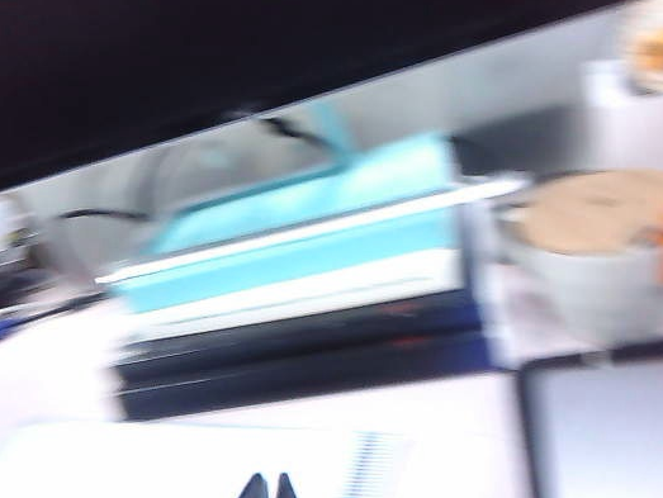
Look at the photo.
Q1. Depth estimate for the lidded cup, please. Report lengths in centimeters.
A1. 32.7cm

